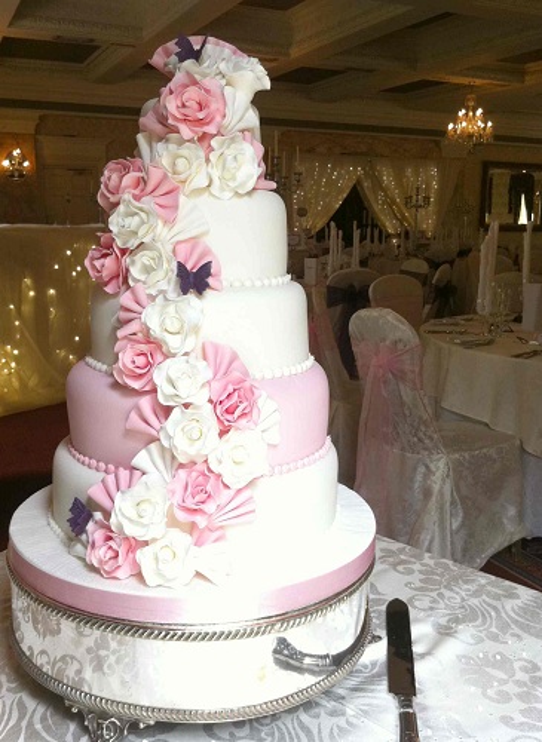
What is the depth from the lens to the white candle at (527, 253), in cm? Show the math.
Opposite edges: (528, 221), (525, 284)
Real size across the line of sight ≈ 32.1 cm
Size in the image = √((528 - 525)² + (284 - 221)²) = 63 px
Focal length ≈ 770 px
Depth = focal length · real size / size in the image = 770 · 32.1 / 63 = 392.3 cm
